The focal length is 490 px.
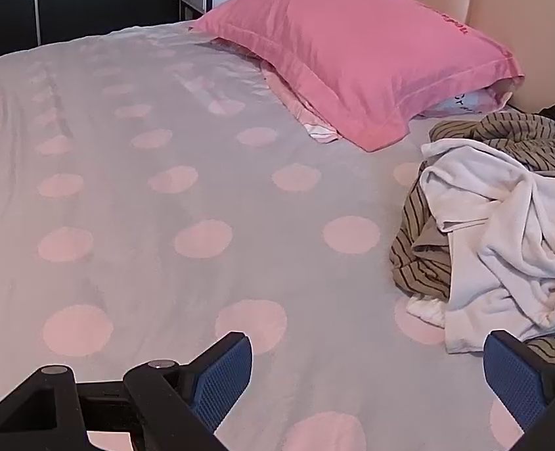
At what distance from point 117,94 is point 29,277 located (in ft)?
1.917

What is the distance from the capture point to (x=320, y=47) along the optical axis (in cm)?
92.0

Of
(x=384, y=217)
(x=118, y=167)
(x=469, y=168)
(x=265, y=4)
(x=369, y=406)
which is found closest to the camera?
(x=369, y=406)

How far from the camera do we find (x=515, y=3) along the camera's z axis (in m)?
0.870

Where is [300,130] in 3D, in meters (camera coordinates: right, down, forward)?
(0.037, -0.163, 0.837)

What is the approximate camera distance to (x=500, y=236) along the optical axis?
460mm

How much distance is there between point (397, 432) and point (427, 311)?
14.6 cm

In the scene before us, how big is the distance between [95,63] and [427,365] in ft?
3.712

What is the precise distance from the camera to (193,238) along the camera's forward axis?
579mm

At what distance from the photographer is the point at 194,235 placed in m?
0.582

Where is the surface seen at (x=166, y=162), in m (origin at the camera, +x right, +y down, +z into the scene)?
(-0.171, -0.094, 0.733)

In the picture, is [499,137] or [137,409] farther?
[499,137]

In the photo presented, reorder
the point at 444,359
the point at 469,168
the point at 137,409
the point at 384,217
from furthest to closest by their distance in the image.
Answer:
1. the point at 384,217
2. the point at 469,168
3. the point at 444,359
4. the point at 137,409

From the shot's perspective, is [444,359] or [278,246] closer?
[444,359]

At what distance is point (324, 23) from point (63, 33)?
1.812 metres

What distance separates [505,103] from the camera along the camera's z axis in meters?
0.949

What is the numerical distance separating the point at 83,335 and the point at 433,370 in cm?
33.3

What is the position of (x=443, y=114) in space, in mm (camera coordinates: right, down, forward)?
(318, -219, 902)

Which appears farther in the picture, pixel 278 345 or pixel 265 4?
pixel 265 4

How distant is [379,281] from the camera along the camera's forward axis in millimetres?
514

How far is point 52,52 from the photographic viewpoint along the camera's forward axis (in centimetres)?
131.4

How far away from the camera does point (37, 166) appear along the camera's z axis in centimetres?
72.7

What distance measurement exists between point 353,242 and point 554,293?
23.9 cm
